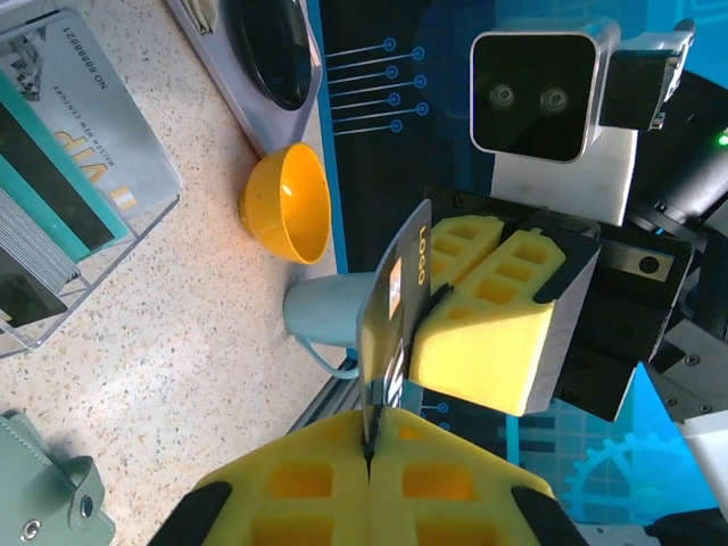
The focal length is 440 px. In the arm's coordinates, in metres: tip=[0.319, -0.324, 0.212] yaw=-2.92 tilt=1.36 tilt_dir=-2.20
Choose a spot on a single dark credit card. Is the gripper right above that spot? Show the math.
Single dark credit card: at (397, 291)
Spot straight below the gripper: left of the picture
Offset right in the picture: about -0.010 m (measured in the arm's xy plane; from this camera angle, the point appears right of the landing spot)
Offset up in the picture: about 0.029 m
Picture right, in the arm's axes = (cos(yaw), sin(yaw)) = (cos(-2.92), sin(-2.92)) = (-0.976, -0.220)
Picture up, in the arm's axes = (-sin(yaw), cos(yaw)) = (0.220, -0.976)
Move = offset right * picture right + offset up * picture up = -0.010 * (-0.976, -0.220) + 0.029 * (0.220, -0.976) = (0.016, -0.026) m
Goal = tip + move = (0.319, -0.324) + (0.016, -0.026) = (0.335, -0.350) m
Distance to move = sqrt(0.016^2 + (-0.026)^2) = 0.031 m
Lined up (within 0.02 m)? 0.031 >= 0.02, so no
